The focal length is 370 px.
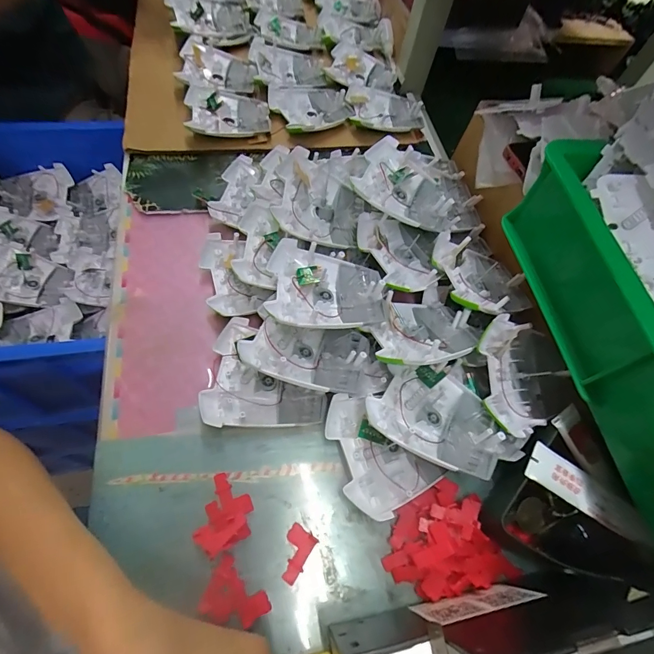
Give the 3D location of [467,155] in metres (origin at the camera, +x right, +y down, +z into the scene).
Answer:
(0.179, -0.220, 0.480)

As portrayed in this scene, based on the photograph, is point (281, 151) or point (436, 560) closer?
point (436, 560)

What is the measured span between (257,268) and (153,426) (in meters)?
0.169

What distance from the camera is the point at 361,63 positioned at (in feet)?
1.914

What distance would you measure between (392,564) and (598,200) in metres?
0.312

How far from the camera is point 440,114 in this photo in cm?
65.9

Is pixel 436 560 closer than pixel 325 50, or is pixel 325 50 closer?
pixel 436 560

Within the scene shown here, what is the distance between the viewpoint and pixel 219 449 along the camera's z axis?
1.062 ft

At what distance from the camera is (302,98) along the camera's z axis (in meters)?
0.543

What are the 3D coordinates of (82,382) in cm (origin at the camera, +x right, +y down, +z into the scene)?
(-32.7, 7.4, 50.0)

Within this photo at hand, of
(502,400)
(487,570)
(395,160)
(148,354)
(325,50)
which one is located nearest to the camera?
(487,570)

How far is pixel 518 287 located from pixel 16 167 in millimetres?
775

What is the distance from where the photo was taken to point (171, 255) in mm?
414

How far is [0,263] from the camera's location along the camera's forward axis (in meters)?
0.523

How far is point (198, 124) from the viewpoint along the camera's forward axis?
1.591ft

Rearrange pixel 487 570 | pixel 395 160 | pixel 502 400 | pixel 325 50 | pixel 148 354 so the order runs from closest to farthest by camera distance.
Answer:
pixel 487 570, pixel 502 400, pixel 148 354, pixel 395 160, pixel 325 50

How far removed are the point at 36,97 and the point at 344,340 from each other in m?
0.847

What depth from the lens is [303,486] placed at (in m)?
0.317

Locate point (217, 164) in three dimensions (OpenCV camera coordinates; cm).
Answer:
(-14.3, -21.2, 48.9)

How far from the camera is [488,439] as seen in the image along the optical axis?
301mm

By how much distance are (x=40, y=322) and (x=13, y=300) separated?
0.044m

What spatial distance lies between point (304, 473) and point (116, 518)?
15.0cm
